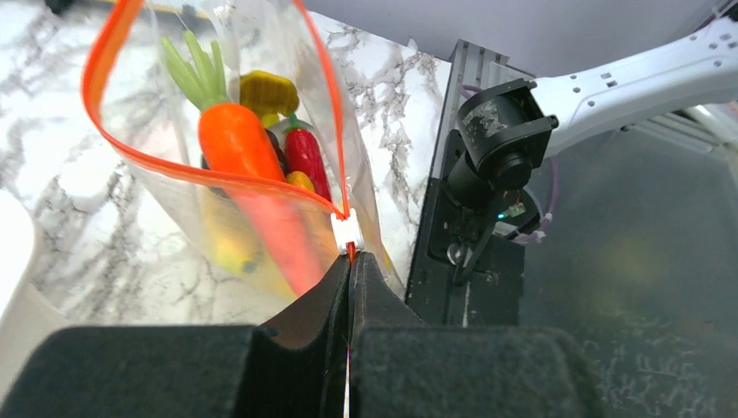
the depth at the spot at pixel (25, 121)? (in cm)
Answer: 37.6 centimeters
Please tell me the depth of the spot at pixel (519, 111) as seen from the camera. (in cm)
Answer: 34.4 centimeters
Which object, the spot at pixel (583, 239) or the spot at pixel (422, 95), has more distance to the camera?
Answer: the spot at pixel (422, 95)
